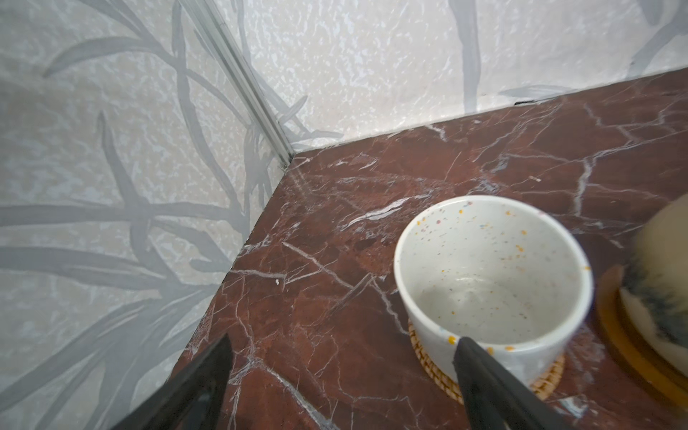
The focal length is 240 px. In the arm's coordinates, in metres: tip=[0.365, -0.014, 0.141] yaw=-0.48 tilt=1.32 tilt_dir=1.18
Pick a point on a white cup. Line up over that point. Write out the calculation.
White cup: pixel (493, 273)
Where the gripper would land: (401, 420)
Gap right in the image ~ 0.093 m
Gap up in the image ~ 0.077 m
Image right, in the arm's axes = (cos(yaw), sin(yaw)) = (cos(-0.48), sin(-0.48)) = (0.887, -0.462)
Image up, in the arm's axes = (-sin(yaw), cos(yaw)) = (0.462, 0.887)
Move = gap right * image right + gap up * image up = 0.093 * (0.887, -0.462) + 0.077 * (0.462, 0.887) = (0.118, 0.025) m
New position = tip + move = (0.365, -0.014) + (0.118, 0.025) = (0.483, 0.011) m
Distance to move = sqrt(0.118**2 + 0.025**2) = 0.121 m
Already lined up (within 0.02 m)? 0.121 >= 0.02, so no
